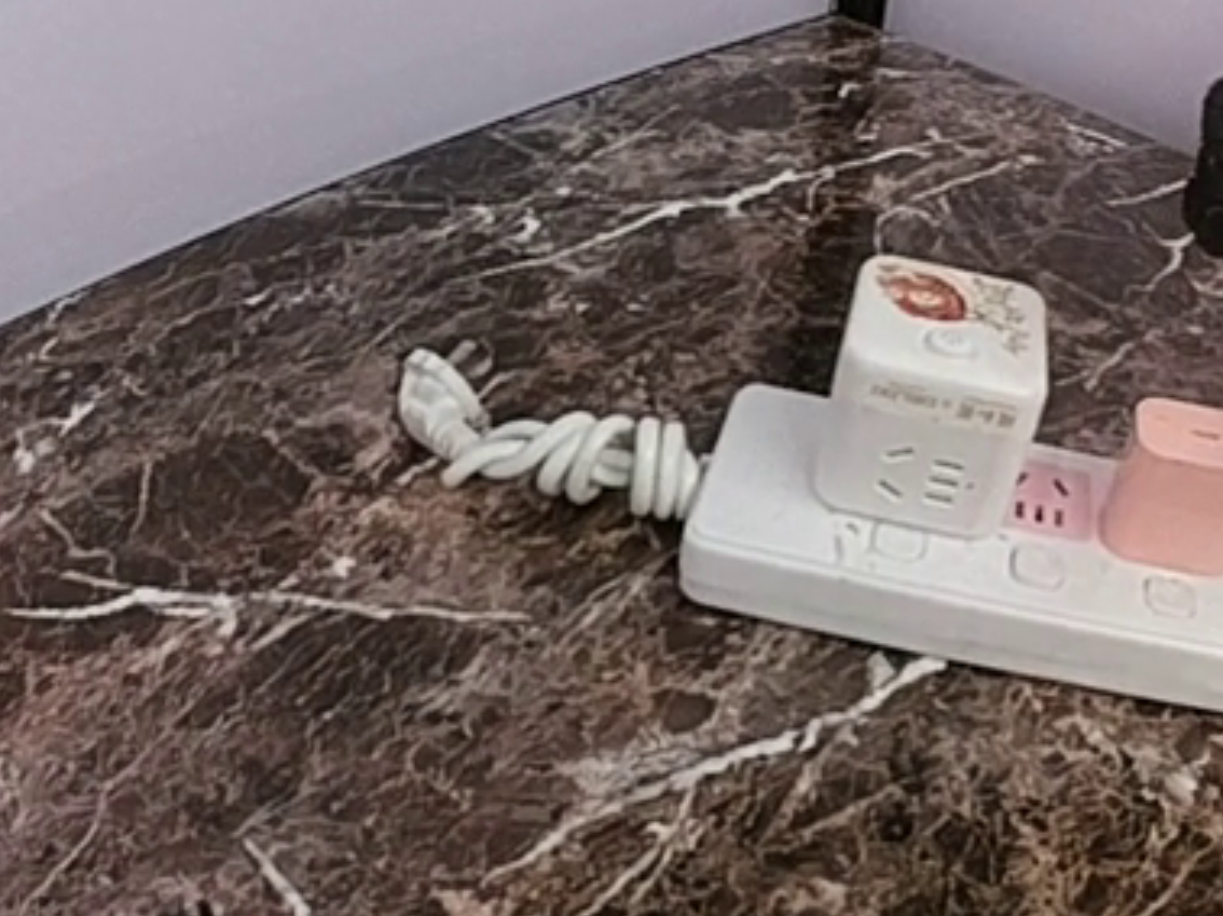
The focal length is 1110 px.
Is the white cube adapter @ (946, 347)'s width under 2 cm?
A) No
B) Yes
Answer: A)
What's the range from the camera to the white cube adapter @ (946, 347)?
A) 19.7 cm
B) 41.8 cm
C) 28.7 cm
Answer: C)
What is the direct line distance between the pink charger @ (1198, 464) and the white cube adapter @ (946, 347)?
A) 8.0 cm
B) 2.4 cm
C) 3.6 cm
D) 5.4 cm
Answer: A)
